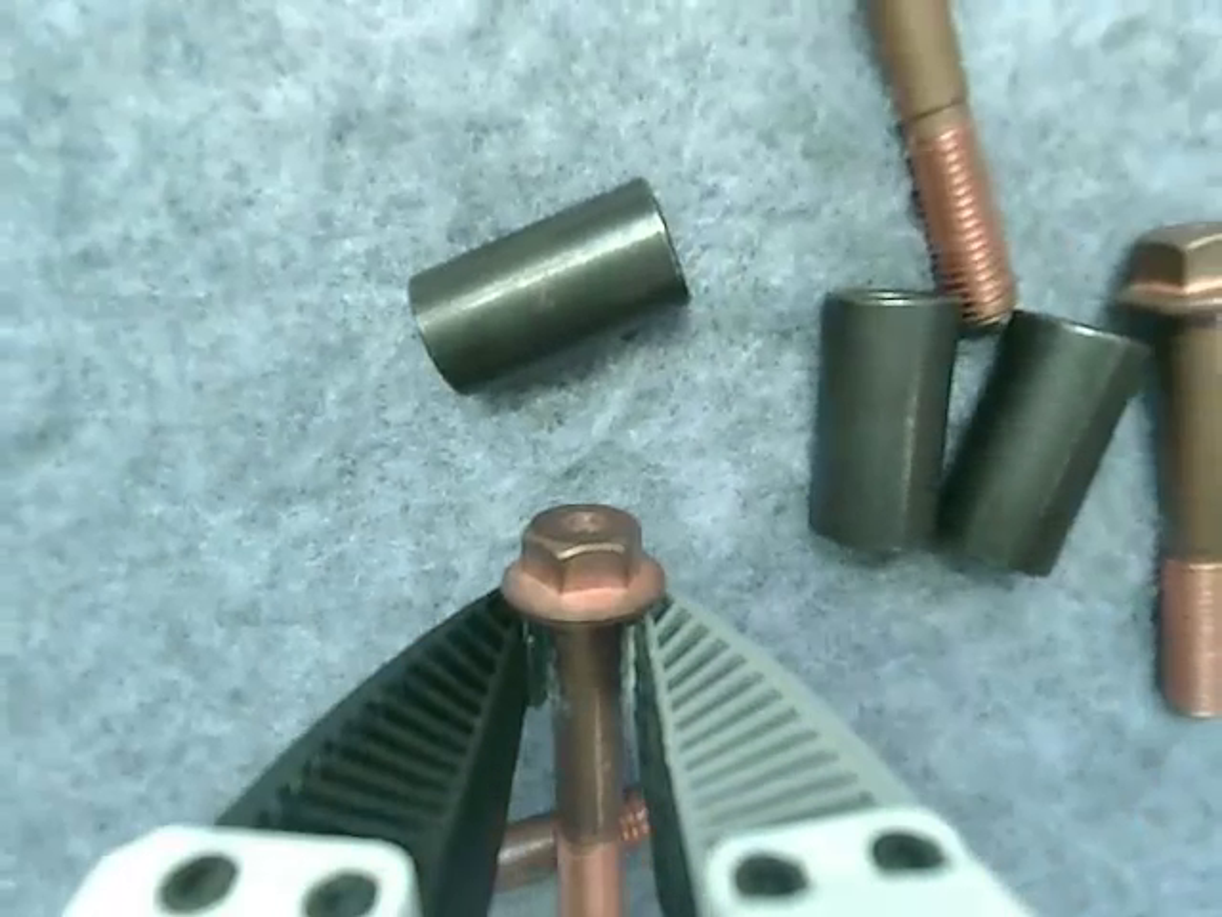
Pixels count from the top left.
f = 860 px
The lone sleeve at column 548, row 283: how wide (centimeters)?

1.6 centimeters

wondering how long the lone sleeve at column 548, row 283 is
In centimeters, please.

3.4 centimeters

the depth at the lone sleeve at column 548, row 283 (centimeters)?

11.0 centimeters

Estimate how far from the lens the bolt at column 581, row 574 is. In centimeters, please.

10.6 centimeters

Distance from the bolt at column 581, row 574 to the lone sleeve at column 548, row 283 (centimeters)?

3.7 centimeters

